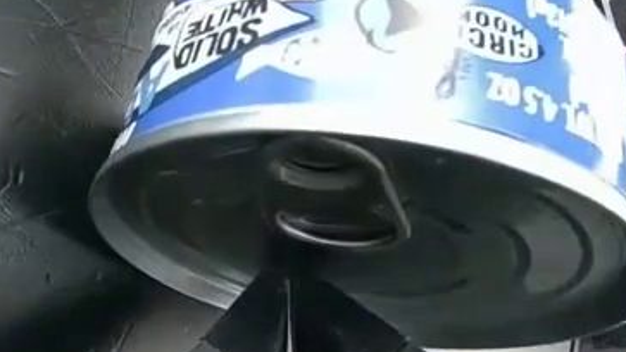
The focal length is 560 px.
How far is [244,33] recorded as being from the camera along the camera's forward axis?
0.072 meters

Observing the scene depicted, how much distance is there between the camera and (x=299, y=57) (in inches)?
2.64

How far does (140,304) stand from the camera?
0.110 metres

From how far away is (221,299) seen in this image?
0.120m

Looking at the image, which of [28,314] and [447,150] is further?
[28,314]

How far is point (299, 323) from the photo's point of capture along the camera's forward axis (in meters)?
0.088

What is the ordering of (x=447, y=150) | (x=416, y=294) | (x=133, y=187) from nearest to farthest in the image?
(x=447, y=150)
(x=133, y=187)
(x=416, y=294)

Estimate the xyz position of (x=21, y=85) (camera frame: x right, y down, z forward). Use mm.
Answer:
(-53, -17, 96)

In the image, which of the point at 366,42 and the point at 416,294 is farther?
the point at 416,294

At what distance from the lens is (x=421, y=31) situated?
6.7 cm

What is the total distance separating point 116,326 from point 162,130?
0.052 meters

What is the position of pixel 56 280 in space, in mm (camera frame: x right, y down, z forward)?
(-47, 19, 96)

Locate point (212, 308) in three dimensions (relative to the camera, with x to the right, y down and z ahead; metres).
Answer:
(-0.023, 0.030, 0.124)

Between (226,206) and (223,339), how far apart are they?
1.02 inches

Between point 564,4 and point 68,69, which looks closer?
point 564,4

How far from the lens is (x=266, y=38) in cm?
7.0

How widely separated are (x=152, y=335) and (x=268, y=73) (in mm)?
68

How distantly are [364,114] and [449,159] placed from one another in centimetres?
1.2

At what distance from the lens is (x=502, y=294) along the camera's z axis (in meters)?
0.105

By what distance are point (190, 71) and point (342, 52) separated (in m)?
0.021

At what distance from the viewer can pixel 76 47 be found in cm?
10.6

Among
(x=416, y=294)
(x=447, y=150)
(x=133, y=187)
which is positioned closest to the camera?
(x=447, y=150)

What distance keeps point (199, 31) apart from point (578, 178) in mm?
51
